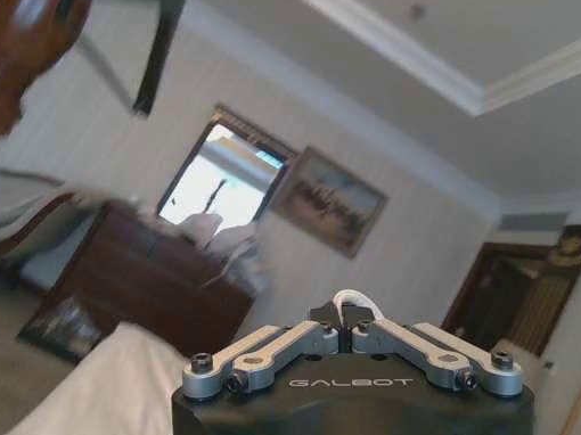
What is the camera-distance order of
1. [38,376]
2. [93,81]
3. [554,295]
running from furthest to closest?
[93,81] → [554,295] → [38,376]

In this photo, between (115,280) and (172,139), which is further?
(172,139)

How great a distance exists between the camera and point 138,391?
115.8 cm

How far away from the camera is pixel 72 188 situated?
8.752ft

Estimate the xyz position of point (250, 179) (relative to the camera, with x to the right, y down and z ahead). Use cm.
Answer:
(-31.2, -29.8, 351.1)

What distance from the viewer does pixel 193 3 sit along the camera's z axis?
3.478 m

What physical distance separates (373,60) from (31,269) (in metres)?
2.777

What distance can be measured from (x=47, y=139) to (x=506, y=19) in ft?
10.095

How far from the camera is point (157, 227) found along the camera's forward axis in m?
2.951

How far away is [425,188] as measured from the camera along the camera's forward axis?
3778 mm

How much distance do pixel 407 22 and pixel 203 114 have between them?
1.689 meters

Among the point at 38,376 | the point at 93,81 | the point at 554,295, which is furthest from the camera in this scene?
the point at 93,81

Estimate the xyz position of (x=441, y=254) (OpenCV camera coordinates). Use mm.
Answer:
(1292, 317, 3789)

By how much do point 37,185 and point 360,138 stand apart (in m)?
2.431

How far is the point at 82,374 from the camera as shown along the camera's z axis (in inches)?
43.85

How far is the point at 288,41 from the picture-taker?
3.261 m

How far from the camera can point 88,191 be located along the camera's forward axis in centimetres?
272.7

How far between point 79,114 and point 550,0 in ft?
10.057

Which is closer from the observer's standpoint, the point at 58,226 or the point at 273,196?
the point at 58,226

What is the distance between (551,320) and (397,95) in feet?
5.847

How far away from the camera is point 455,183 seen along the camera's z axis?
381.7 cm

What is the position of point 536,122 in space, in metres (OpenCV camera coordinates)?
(1.426, -0.553, 2.523)

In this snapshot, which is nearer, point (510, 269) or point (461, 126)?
point (461, 126)
